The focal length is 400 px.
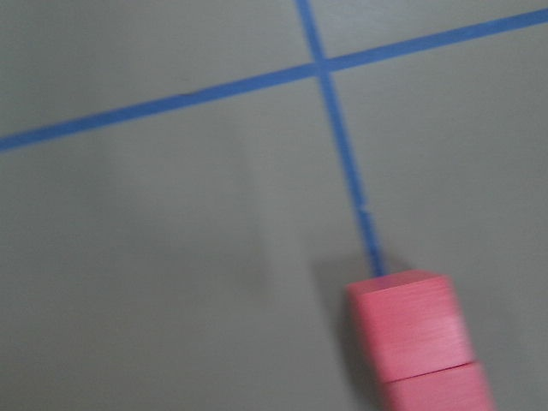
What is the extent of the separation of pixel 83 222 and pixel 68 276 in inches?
1.54

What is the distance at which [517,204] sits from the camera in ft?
0.90

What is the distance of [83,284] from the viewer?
27.8 cm

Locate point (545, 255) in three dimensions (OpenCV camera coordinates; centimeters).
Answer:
(18.6, 3.3, 27.0)

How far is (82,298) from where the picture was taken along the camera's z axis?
10.93 inches

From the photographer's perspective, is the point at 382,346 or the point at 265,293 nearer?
the point at 382,346

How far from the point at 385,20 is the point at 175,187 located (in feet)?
0.63

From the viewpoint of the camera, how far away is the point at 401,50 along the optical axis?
0.927 ft

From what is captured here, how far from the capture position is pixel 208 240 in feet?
0.91

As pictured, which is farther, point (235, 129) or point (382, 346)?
point (235, 129)

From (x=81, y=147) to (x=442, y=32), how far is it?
270 millimetres

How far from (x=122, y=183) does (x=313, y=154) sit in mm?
138

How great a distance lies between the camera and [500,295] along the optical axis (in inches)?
10.61

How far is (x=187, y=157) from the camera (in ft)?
0.93

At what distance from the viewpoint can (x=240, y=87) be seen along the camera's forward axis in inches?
11.18

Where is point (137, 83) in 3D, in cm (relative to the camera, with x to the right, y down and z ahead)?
(-9.8, -8.9, 28.6)

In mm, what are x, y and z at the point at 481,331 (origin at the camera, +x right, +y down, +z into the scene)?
(140, 84, 268)

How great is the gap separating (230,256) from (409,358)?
0.425 ft

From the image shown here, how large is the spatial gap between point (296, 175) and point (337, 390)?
0.15 meters

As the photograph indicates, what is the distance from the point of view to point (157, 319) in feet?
0.90
